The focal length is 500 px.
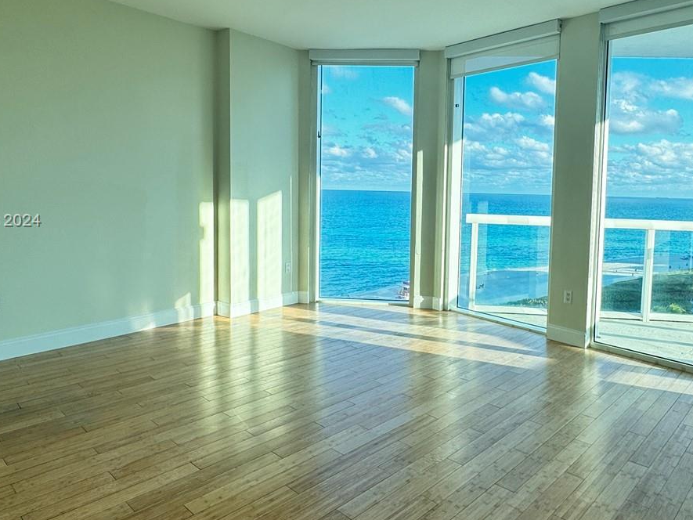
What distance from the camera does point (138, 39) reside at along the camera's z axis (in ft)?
15.2

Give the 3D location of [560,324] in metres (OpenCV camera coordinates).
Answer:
(1.99, 0.59, 4.43)

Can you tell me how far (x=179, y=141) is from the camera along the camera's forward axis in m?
5.05

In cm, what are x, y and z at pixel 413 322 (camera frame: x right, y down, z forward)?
(74, 63, 524)

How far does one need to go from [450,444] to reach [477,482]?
36cm

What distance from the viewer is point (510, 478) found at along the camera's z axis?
7.74ft

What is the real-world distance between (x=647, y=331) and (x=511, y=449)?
7.23 feet

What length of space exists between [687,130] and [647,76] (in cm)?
57

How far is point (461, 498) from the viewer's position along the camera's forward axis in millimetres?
2237

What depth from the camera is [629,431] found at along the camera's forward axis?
9.01 feet

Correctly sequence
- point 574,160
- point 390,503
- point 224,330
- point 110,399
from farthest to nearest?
point 224,330 → point 574,160 → point 110,399 → point 390,503

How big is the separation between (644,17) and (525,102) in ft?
4.33

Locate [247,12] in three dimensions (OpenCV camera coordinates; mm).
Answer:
(-834, -2192, 4430)

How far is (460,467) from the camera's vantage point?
2484 millimetres

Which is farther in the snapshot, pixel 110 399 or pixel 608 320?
pixel 608 320

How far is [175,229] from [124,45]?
1691 millimetres

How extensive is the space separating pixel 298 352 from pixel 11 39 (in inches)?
125

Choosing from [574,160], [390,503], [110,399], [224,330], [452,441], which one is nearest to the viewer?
[390,503]

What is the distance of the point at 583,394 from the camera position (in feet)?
10.7

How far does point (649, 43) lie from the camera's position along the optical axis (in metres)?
3.60

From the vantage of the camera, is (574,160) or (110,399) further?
(574,160)

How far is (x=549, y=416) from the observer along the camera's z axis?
2.97 m
